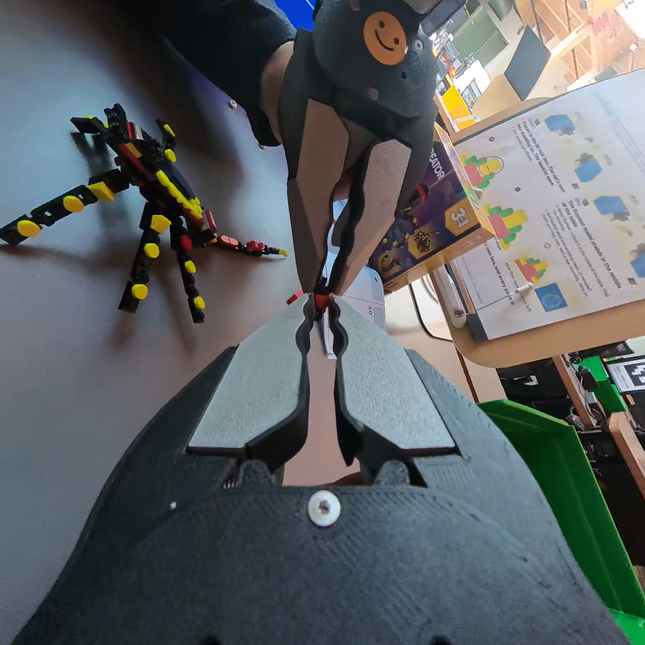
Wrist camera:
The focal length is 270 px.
Query: Camera-to-surface at (83, 352) range in mm? Just the number.
Result: 142
Query: Report the depth value at the surface at (255, 286). Use mm. Just the number.
Result: 235
Query: Looking at this photo, is the surface at (511, 454) or the surface at (488, 359) farther from where the picture was taken?
Result: surface at (488, 359)
Query: is the surface at (100, 404) further away than 69 mm from cam
Reply YES or NO.
Result: YES
Query: Which of the surface at (557, 270) and the surface at (607, 390) is the camera farther from?
Result: surface at (607, 390)
